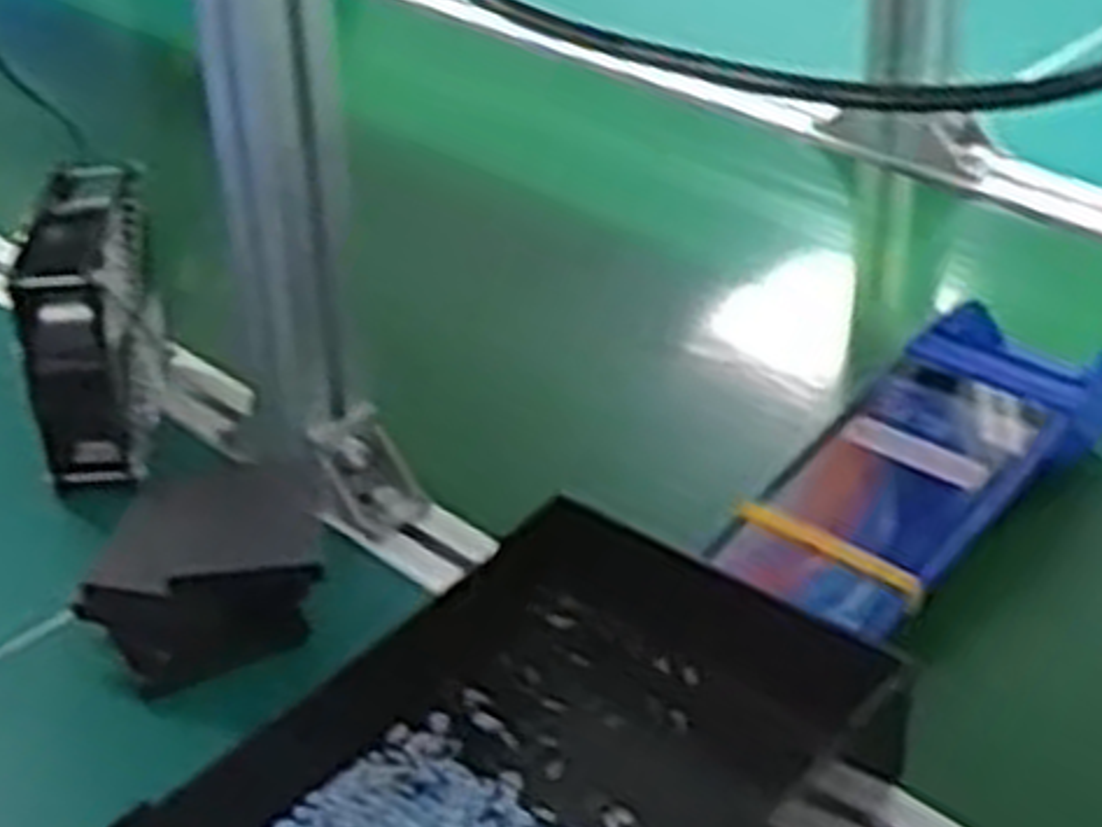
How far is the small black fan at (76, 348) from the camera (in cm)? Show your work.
Opposite edges: (64, 165), (120, 487)
True span ≈ 15.4 cm
Span in pixels = √((120 − 64)² + (487 − 165)²) = 327 px
Focal length ≈ 1830 px
Distance from the camera = focal length × true span ÷ span in pixels = 1830 × 15.4 ÷ 327 = 86.2 cm
